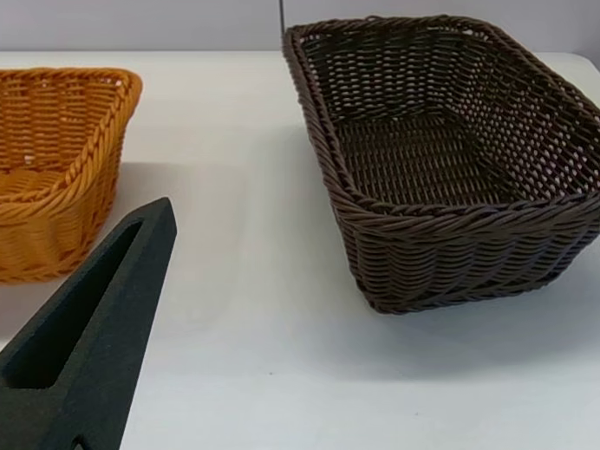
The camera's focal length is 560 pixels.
Give me the direct distance from the point at (x=440, y=334) to the point at (x=155, y=7). In mm, please. No need to be exact. 532 millimeters.
From where this photo was taken, how far away is the point at (x=440, y=334) (mm)? No need to be exact. 326 millimeters.
What's nearer the camera in this picture, the point at (x=414, y=313) or the point at (x=404, y=398)? The point at (x=404, y=398).
Is the point at (x=25, y=88) less than 200 millimeters away from where the picture was taken? No.
